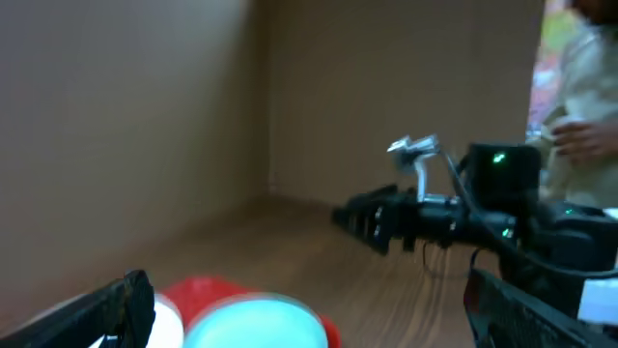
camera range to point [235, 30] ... 36.1 in
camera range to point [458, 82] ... 32.5 in
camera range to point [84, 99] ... 22.9 in
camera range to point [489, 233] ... 13.4 in
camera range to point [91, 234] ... 24.6 in
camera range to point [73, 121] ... 22.5 in
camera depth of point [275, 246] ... 29.0 in
